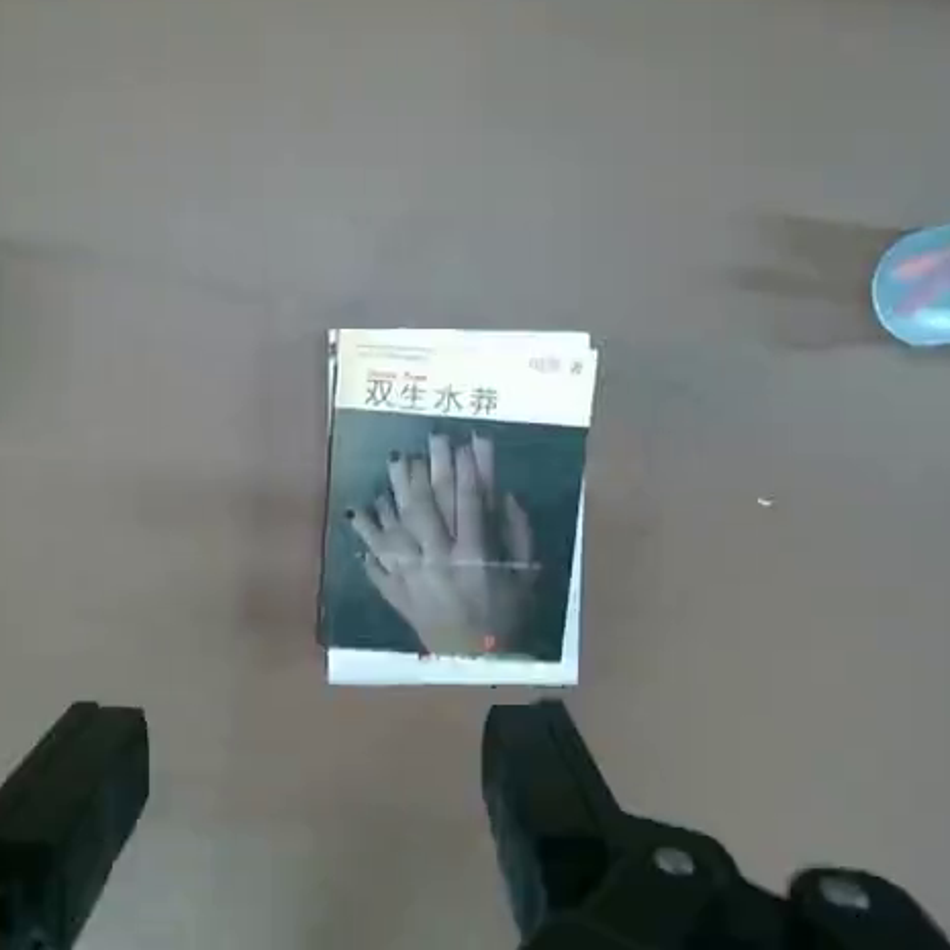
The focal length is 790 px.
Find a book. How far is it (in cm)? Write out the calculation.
Pixel: (458, 428)
Endpoints: (450, 683), (463, 332)
Apparent span = √((463 − 450)² + (683 − 332)²) = 351 px
Actual span ≈ 23.5 cm
Depth = focal length × actual span / apparent span = 790 × 23.5 / 351 = 52.9 cm
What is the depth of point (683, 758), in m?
0.600
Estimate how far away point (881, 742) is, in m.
0.603
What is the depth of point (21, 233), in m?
0.542
